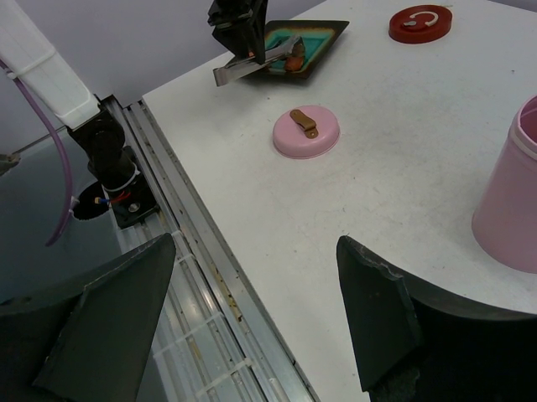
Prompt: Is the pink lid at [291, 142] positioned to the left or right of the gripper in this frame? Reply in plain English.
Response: It's right for the pink lid at [291, 142].

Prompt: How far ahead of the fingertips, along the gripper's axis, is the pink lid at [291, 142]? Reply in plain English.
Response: That'd be 31.8 cm.

